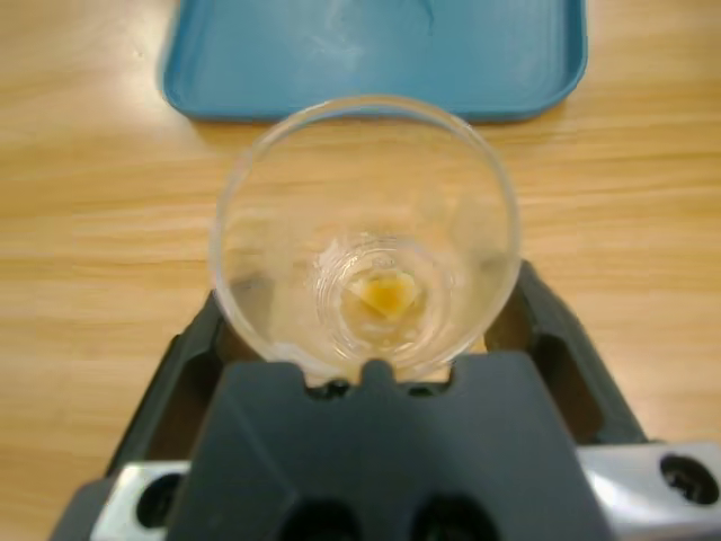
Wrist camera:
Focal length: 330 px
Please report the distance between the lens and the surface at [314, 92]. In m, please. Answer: approximately 0.193 m
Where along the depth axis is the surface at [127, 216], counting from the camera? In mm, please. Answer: approximately 200 mm
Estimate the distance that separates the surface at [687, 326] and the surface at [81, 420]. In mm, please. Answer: approximately 304 mm
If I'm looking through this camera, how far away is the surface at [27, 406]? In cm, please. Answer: approximately 18.8 cm
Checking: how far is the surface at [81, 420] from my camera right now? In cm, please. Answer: approximately 18.0 cm
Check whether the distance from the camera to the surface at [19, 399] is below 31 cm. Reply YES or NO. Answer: YES
